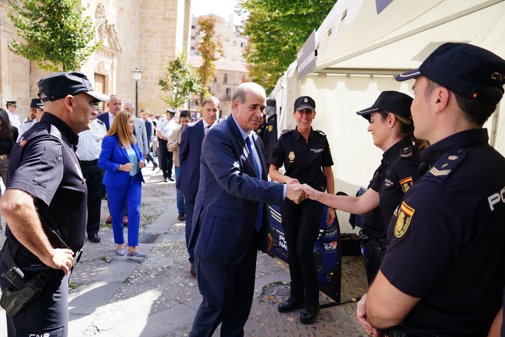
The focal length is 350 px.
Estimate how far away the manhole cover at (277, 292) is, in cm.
428.5
